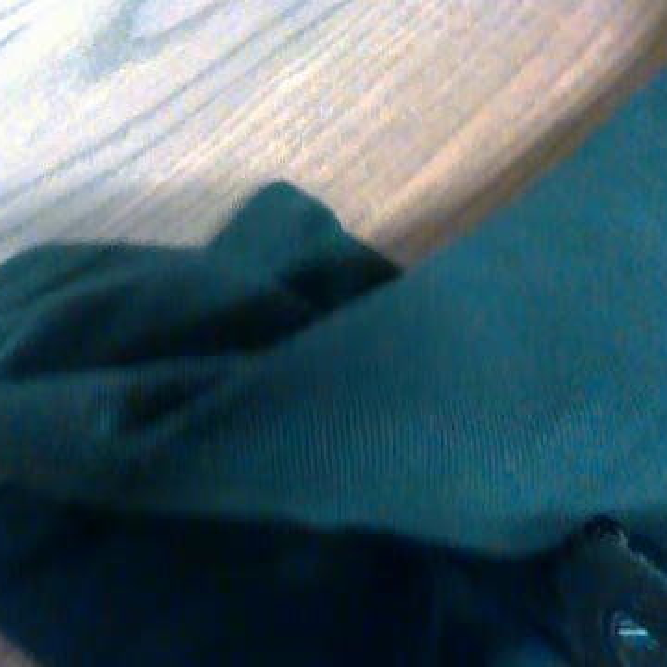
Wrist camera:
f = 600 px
How far must the end effector travel sideways and vertically to aim directly at the cloth at (264, 419)?

0.002 meters to the left / 0.009 meters up

Report the depth value at the cloth at (264, 419).

0.112 meters

